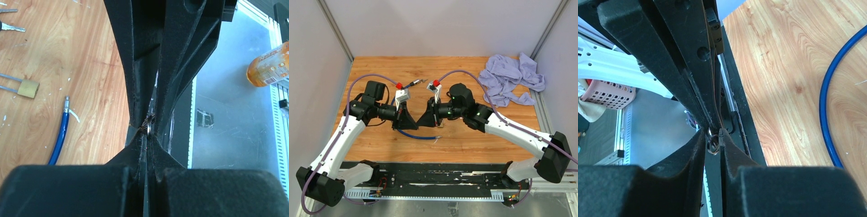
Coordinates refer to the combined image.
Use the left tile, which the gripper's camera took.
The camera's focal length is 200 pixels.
The sideways correction needed to align the end effector with the brass padlock at pixel (27, 88) is twenty-one centimetres left.
